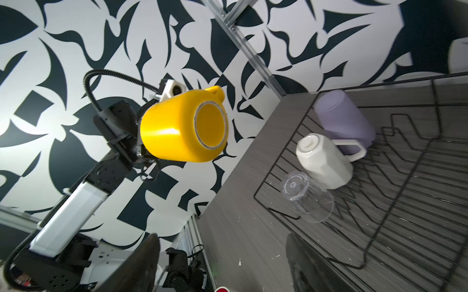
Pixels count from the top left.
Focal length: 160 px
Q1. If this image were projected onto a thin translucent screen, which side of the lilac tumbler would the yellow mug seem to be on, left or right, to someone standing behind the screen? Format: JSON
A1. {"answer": "right"}

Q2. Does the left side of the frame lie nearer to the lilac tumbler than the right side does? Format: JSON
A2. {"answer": "no"}

